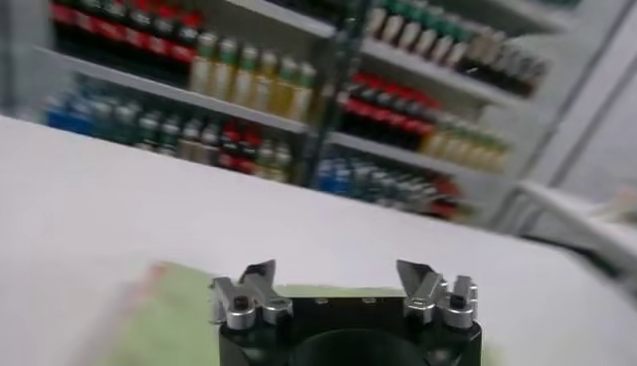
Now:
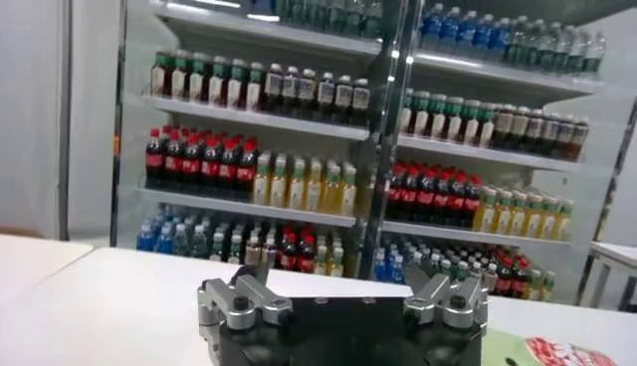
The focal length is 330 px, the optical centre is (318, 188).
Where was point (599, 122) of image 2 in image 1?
[559, 66]
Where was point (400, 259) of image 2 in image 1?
[344, 173]
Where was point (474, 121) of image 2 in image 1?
[445, 40]
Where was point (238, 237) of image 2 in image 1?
[172, 127]
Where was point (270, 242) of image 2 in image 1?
[209, 137]
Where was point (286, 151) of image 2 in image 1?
[236, 35]
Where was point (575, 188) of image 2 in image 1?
[519, 129]
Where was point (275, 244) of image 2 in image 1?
[215, 140]
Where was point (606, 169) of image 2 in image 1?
[550, 115]
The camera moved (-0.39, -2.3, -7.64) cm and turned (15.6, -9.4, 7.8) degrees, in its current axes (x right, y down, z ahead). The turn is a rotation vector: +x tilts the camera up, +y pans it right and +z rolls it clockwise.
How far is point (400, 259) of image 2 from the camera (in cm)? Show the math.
Match in image 1: (344, 173)
Lens distortion: small
Corrected for the turn = (344, 173) rotated by (-15.6, 9.4, -7.8) degrees = (405, 257)
Disparity in x = 405 - 400 = 5 px, too small to triangulate
Depth ≈ 141.8 cm
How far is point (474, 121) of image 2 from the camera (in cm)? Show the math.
Match in image 1: (445, 40)
Lens distortion: small
Corrected for the turn = (445, 40) rotated by (-15.6, 9.4, -7.8) degrees = (482, 113)
Disparity in x = 482 - 474 = 8 px, too small to triangulate
Depth ≈ 137.8 cm
